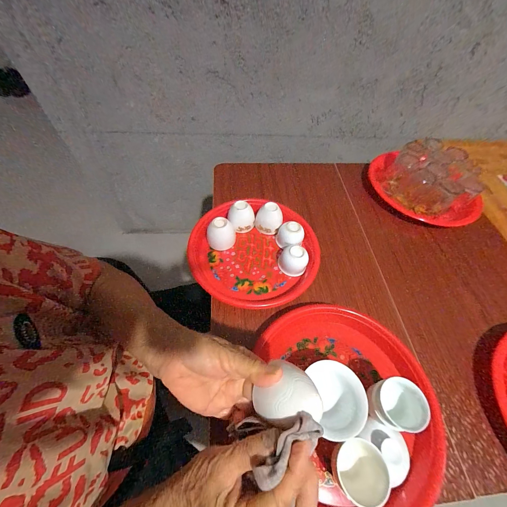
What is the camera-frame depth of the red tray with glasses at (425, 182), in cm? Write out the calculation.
Edges: (369, 182), (482, 182)
Physical size parallel to the image plane ≈ 26.5 cm
Size in the image = 482 − 369 = 113 px
Focal length ≈ 240 px
Depth = focal length × physical size / size in the image = 240 × 26.5 / 113 = 56.3 cm
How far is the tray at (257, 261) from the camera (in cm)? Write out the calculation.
Edges: (186, 255), (320, 255)
Physical size parallel to the image plane ≈ 24.7 cm
Size in the image = 320 − 186 = 134 px
Depth = focal length × physical size / size in the image = 240 × 24.7 / 134 = 44.2 cm
